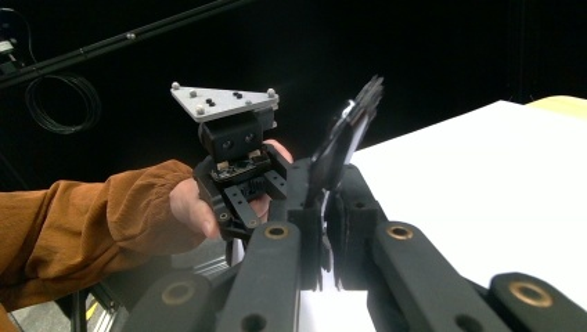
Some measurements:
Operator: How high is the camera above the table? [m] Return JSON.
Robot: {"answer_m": 0.242}
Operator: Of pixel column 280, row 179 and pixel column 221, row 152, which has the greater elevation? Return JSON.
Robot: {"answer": "pixel column 221, row 152"}
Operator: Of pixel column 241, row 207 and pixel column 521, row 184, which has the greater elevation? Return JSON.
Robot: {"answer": "pixel column 241, row 207"}
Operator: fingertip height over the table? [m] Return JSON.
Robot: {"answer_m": 0.184}
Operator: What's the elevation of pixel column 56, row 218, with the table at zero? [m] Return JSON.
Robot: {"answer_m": 0.124}
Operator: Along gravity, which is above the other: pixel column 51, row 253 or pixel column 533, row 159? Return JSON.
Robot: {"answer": "pixel column 51, row 253"}
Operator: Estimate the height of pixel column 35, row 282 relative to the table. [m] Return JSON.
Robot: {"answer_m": 0.060}
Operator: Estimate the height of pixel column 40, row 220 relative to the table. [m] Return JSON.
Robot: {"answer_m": 0.125}
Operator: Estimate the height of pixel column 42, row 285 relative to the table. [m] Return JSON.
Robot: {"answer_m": 0.055}
